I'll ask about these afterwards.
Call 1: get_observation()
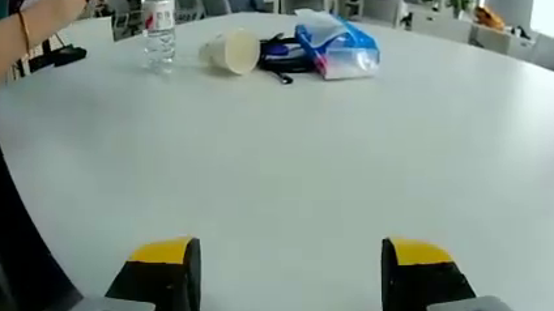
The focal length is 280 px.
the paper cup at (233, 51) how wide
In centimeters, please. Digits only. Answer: 8.5
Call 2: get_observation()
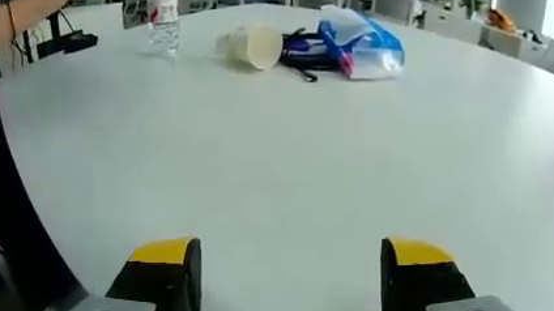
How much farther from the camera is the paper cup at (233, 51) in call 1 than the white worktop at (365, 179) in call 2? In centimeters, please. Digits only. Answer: 19.5
